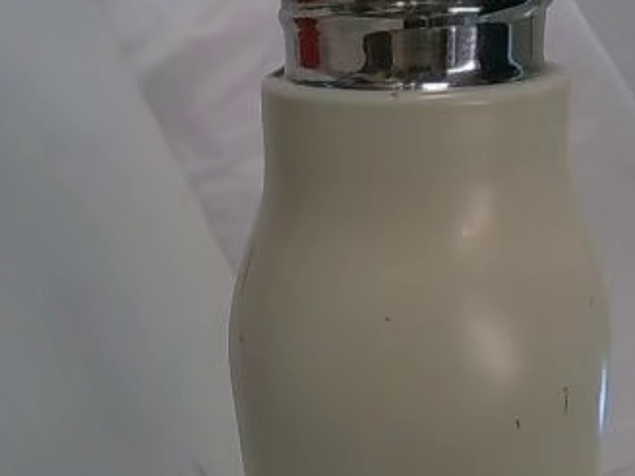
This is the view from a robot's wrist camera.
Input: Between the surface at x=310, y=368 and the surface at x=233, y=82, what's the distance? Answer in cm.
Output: about 55 centimetres
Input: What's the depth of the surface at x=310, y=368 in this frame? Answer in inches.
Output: about 5 inches
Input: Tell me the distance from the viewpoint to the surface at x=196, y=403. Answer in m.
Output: about 0.40 metres
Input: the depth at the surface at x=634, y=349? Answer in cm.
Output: about 51 centimetres
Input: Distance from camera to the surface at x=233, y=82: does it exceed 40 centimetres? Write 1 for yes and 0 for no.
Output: 1
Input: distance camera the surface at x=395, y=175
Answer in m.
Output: about 0.11 metres
